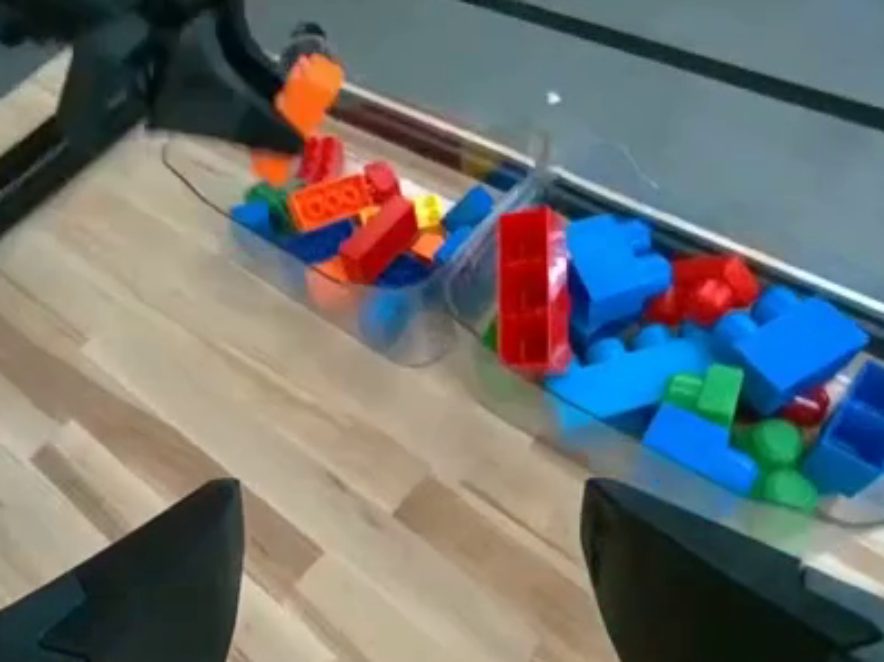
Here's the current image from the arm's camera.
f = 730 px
Operator: Starting above the blue block near column 687, row 438, does the gripper need to move left in the image to reach the red block near column 380, row 241?
Robot: Yes
Operator: Scanning the photo from top to bottom, do you reach the red block near column 380, row 241 after the blue block near column 687, row 438?
Robot: No
Operator: Suppose the red block near column 380, row 241 stays put and the blue block near column 687, row 438 is blown away from it. Would the blue block near column 687, row 438 drift to the right in the photo?
Robot: Yes
